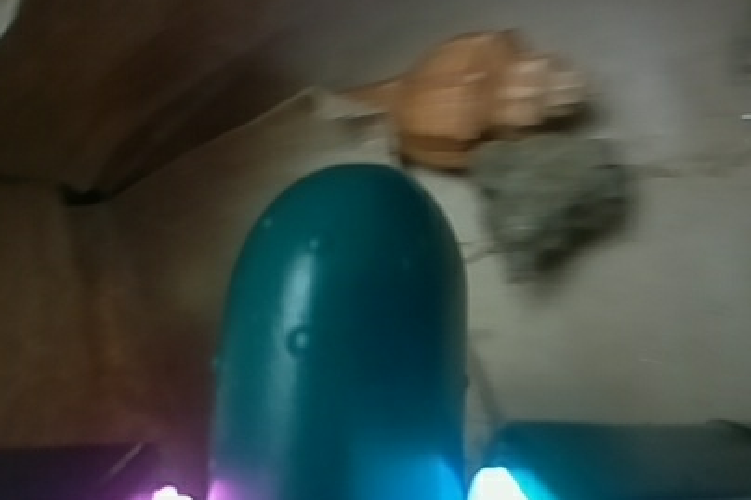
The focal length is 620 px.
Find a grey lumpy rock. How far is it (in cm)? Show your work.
Pixel: (554, 188)
Edges: (486, 216), (625, 170)
Apparent size = sqrt((625 - 486)^2 + (216 - 170)^2) = 146 px
Actual size: about 3.2 cm
Depth = focal length * actual size / apparent size = 620 * 3.2 / 146 = 13.6 cm
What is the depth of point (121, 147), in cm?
18.0
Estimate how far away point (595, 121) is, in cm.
15.7
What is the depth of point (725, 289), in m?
0.147
